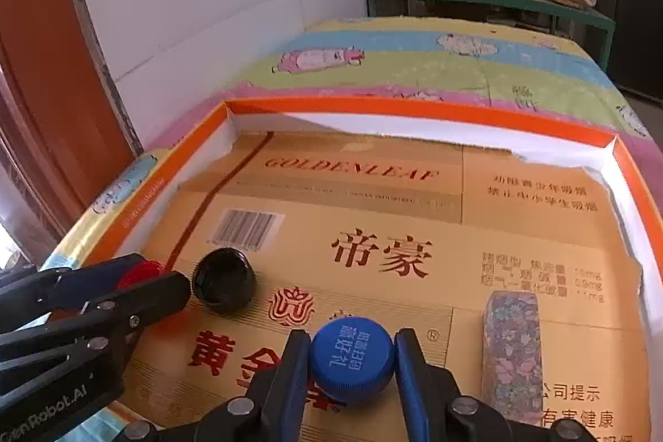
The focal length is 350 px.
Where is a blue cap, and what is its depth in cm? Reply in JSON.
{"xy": [353, 353], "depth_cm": 11.0}
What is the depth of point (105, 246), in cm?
16.2
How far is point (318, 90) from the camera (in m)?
0.32
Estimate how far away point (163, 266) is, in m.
0.17
